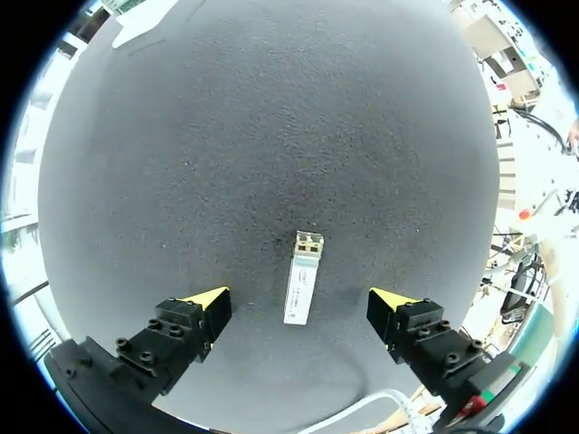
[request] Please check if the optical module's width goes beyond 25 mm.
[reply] no
